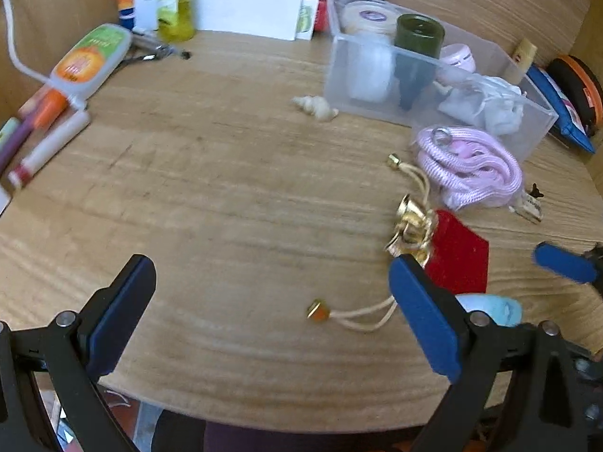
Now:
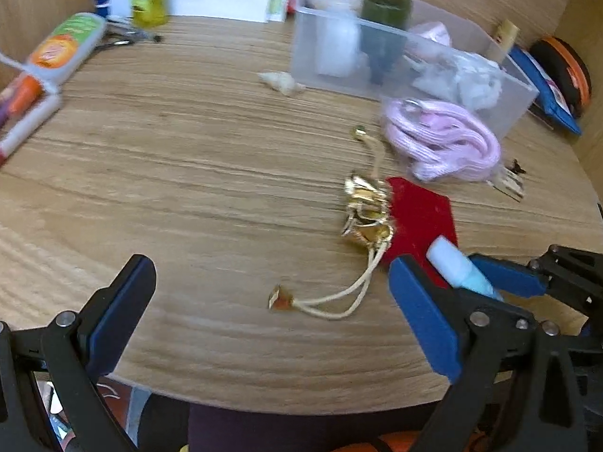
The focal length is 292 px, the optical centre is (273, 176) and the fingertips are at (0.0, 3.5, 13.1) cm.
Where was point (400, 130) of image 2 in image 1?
[431, 159]
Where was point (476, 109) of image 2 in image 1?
[499, 134]
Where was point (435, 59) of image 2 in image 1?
[461, 84]
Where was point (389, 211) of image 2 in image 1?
[431, 237]
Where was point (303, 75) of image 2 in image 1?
[336, 99]
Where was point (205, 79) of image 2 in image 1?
[238, 101]
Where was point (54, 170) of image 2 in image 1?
[85, 191]
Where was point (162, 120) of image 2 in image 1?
[197, 143]
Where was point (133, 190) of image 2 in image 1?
[171, 217]
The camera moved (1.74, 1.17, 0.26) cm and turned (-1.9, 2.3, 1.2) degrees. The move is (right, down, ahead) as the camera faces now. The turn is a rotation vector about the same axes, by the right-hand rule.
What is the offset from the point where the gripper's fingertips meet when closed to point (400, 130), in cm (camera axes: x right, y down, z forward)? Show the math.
Match in image 1: (431, 159)
Lens distortion: too large to triangulate
Depth: about 19.6 cm
Right of the camera: about 9.2 cm
Down from the camera: about -3.3 cm
Offset = (right, down, depth) - fingertips = (9.2, -3.3, 19.6) - (0.0, 3.5, 13.1) = (9.2, -6.8, 6.5) cm
Would the fingertips close on that exact spot? no
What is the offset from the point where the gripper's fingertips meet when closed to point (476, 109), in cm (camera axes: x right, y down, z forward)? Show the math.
Match in image 1: (499, 134)
Lens distortion: too large to triangulate
Depth: about 23.5 cm
Right of the camera: about 20.4 cm
Down from the camera: about -6.7 cm
Offset = (right, down, depth) - fingertips = (20.4, -6.7, 23.5) - (0.0, 3.5, 13.1) = (20.4, -10.2, 10.4) cm
Would the fingertips close on that exact spot? no
